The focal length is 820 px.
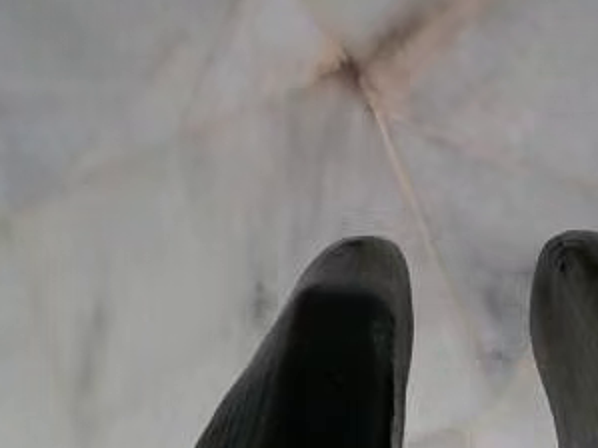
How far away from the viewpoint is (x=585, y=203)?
0.636 m

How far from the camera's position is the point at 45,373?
0.816m

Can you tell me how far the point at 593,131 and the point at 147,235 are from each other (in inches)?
16.15

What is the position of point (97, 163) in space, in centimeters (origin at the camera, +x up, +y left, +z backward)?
(5.8, 18.9, -79.9)

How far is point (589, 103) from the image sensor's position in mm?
636

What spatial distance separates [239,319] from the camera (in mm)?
739

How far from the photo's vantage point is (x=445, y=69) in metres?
0.678

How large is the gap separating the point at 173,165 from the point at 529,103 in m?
0.327

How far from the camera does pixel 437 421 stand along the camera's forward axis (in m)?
0.677

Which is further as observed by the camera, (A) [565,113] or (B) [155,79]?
(B) [155,79]

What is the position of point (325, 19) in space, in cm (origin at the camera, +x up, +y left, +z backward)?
(18.1, -2.3, -71.6)

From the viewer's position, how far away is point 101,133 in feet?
2.623

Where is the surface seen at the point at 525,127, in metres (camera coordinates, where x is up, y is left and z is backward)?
(0.081, -0.187, -0.654)

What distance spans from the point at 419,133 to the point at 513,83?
9.0cm

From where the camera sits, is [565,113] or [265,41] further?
[265,41]

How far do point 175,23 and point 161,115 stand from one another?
8.7 centimetres

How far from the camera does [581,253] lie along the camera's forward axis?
8.7 centimetres

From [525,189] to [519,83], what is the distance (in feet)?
0.292

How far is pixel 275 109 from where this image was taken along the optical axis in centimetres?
73.0

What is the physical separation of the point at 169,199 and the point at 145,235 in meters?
0.041
